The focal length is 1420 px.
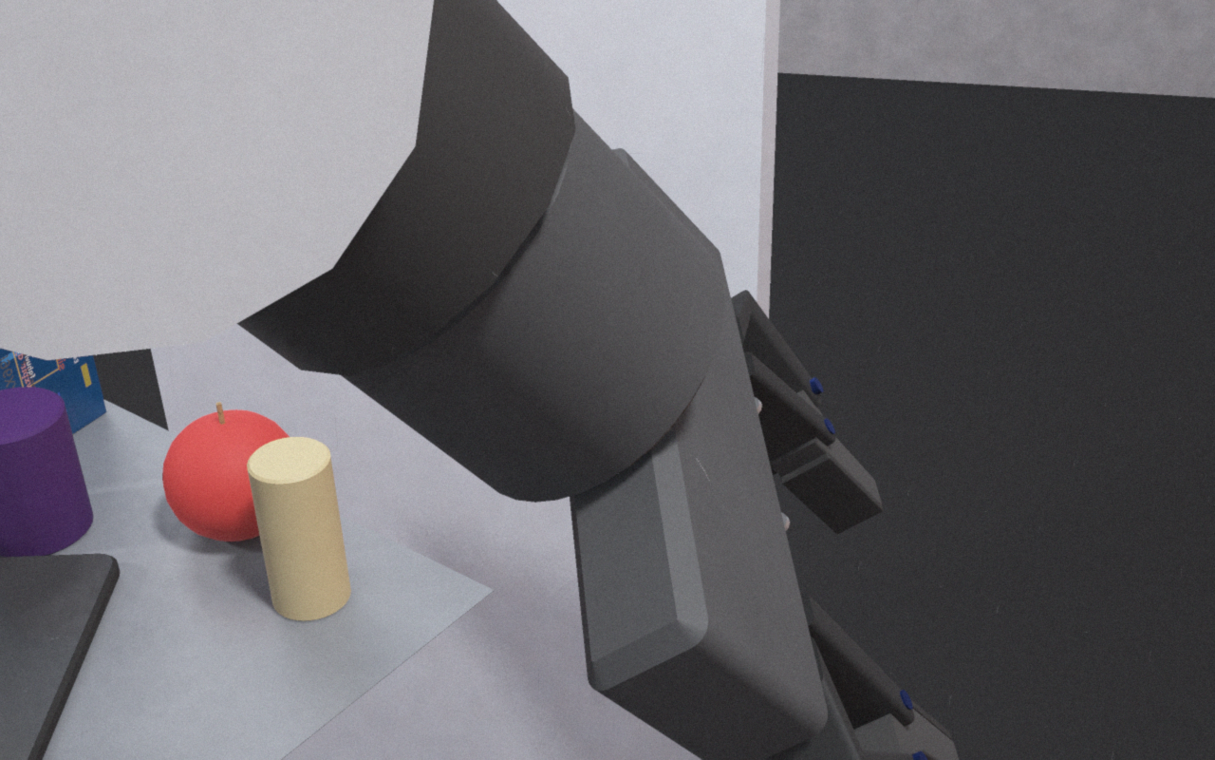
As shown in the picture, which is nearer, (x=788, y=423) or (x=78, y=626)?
(x=788, y=423)

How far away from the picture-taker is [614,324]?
24.4 centimetres

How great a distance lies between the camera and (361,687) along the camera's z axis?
0.56m

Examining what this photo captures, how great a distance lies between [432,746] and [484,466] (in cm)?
112.2

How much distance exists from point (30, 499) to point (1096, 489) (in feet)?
5.91

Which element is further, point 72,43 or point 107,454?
point 107,454

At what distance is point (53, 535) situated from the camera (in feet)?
2.10

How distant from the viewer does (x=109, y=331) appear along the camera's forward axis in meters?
0.19

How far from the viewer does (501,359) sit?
0.778 feet

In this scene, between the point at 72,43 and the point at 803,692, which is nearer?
the point at 72,43

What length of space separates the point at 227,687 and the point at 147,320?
409 mm

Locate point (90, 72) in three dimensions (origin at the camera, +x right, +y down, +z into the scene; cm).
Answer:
(-6.3, -3.7, 17.2)

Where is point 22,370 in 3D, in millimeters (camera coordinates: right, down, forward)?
(-285, -4, 691)

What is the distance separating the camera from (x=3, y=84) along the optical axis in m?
0.17

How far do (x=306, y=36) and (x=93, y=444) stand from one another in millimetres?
598

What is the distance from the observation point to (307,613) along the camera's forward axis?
0.60 meters

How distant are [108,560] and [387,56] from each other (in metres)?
0.50

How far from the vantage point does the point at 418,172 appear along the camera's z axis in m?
0.21

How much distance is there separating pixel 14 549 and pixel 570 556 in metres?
0.53

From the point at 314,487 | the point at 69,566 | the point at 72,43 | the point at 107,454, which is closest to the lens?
the point at 72,43

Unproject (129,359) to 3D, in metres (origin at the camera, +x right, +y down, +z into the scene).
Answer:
(-0.859, -0.037, 2.547)

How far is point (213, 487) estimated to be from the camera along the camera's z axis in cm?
61.5

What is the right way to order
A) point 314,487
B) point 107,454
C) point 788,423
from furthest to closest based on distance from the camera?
point 107,454, point 314,487, point 788,423
